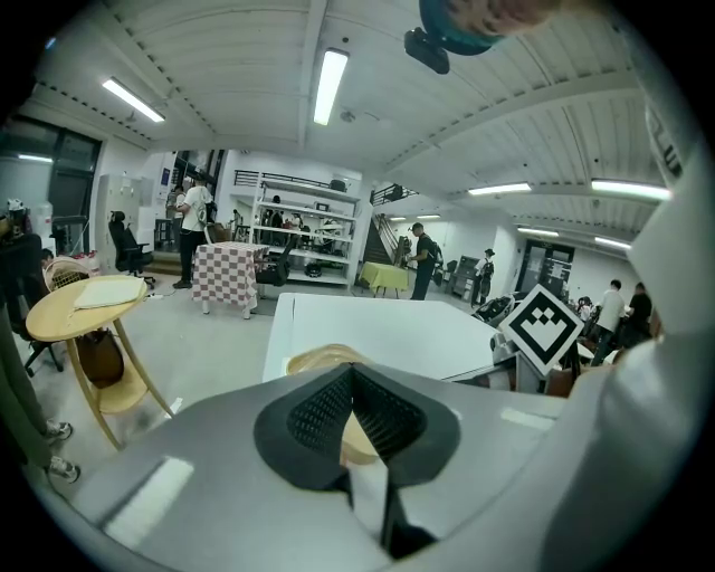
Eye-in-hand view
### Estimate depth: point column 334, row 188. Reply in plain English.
The estimated depth of point column 334, row 188 from the camera is 2.91 metres.

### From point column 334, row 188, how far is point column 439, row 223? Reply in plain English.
The segment joining point column 334, row 188 and point column 439, row 223 has a length of 4.04 metres.

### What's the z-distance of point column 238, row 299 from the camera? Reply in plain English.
The estimated depth of point column 238, row 299 from the camera is 1.56 metres.

